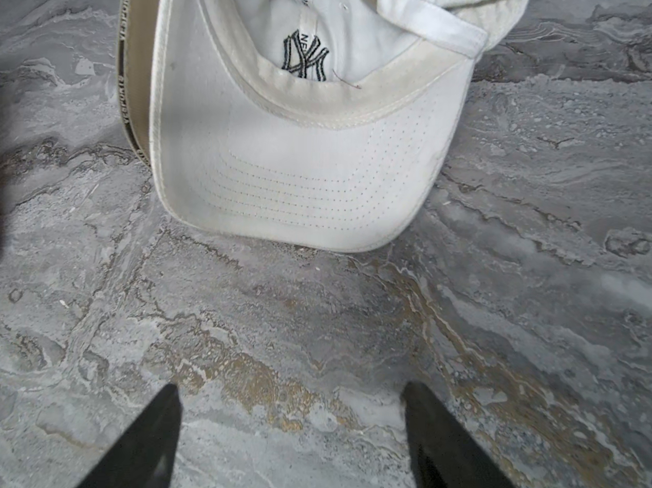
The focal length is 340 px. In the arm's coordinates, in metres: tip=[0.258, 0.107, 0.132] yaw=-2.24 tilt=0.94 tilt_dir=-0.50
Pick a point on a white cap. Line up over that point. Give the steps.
White cap: pixel (329, 18)
Where the gripper would land: (346, 396)
Offset right in the image ≈ 0.009 m, ignoring height (the point only appears left of the landing spot because of the viewpoint)
Offset up in the image ≈ 0.220 m
Image right, in the arm's axes = (cos(yaw), sin(yaw)) = (cos(-2.24), sin(-2.24)) = (-0.620, -0.784)
Image up, in the arm's axes = (-sin(yaw), cos(yaw)) = (0.784, -0.620)
Move = offset right * image right + offset up * image up = 0.009 * (-0.620, -0.784) + 0.220 * (0.784, -0.620) = (0.167, -0.143) m
New position = tip + move = (0.258, 0.107) + (0.167, -0.143) = (0.425, -0.036) m
Length of the move = sqrt(0.167^2 + (-0.143)^2) = 0.220 m
Lined up before the move (within 0.02 m)? 0.220 >= 0.02, so no
